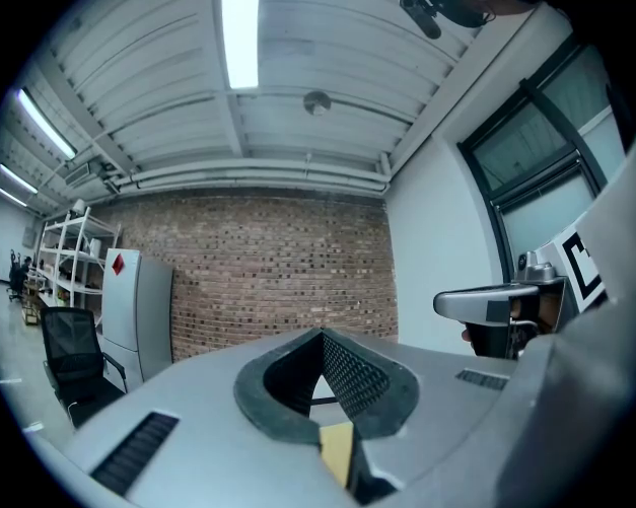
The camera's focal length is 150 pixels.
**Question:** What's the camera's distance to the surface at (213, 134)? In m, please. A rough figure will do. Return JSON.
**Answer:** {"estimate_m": 1.24}

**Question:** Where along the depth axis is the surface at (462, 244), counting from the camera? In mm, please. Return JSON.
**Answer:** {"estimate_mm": 938}

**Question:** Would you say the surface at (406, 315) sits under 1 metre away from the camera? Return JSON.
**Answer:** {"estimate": false}

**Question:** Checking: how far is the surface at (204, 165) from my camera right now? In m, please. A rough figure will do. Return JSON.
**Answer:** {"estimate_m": 1.25}

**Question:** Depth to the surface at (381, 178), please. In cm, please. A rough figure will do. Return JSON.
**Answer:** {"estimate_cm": 157}

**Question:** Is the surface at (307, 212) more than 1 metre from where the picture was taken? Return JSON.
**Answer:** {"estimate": true}

